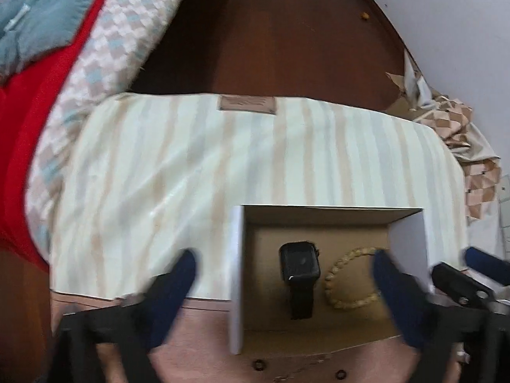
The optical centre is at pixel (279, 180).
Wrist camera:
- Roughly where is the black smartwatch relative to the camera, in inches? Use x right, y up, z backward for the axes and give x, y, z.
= (0.5, -2.5, -7.8)
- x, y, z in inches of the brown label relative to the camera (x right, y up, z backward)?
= (-2.8, 4.2, -11.4)
